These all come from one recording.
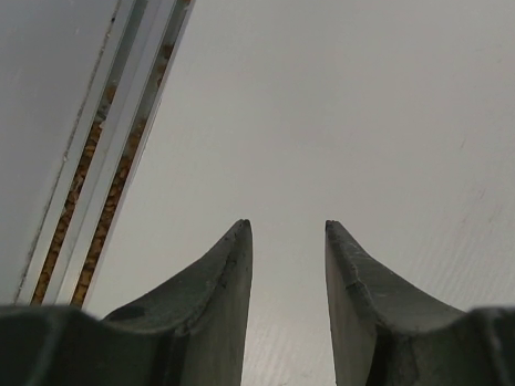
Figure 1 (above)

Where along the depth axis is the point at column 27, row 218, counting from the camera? 30.9 cm.
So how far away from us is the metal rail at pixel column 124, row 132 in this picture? 29.0 cm.
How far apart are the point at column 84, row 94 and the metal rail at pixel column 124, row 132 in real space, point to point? 5.4 cm.
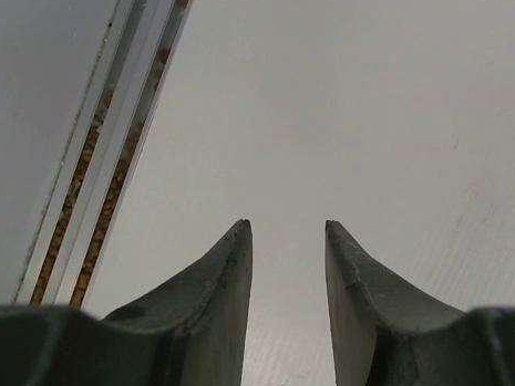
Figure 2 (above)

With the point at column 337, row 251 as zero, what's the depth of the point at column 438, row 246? 14.2 cm.
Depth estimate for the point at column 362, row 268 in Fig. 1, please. 9.9 cm.
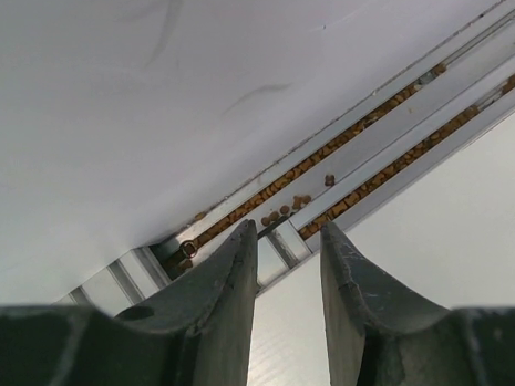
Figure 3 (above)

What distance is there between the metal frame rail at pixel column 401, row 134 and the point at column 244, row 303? 24.8 cm.
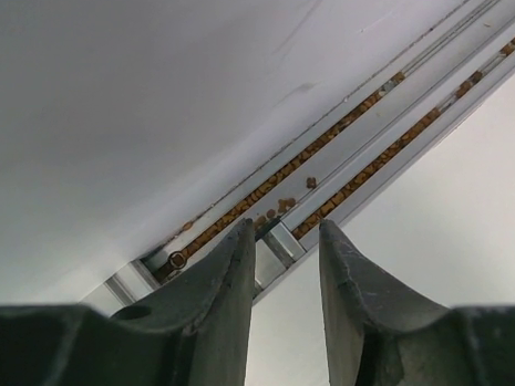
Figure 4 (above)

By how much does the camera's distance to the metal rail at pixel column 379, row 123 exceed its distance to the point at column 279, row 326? 6.3 cm.
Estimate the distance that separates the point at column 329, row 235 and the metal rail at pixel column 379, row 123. 24.7 cm.
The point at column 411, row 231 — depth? 30.0 cm.
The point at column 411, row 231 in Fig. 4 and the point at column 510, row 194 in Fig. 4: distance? 8.5 cm.
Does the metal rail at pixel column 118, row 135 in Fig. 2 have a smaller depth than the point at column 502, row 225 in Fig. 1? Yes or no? No.
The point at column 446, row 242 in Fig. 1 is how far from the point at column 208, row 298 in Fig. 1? 20.7 cm.
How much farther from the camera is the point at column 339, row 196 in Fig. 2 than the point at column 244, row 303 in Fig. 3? 15.3 cm.
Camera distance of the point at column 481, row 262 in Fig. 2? 25.2 cm.
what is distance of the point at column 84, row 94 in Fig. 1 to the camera 31.5 cm.
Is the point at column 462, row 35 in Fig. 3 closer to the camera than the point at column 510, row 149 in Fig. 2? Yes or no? No.
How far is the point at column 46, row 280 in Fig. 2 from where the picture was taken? 33.0 cm.
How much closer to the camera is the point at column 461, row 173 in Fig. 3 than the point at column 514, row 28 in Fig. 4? 7.6 cm.
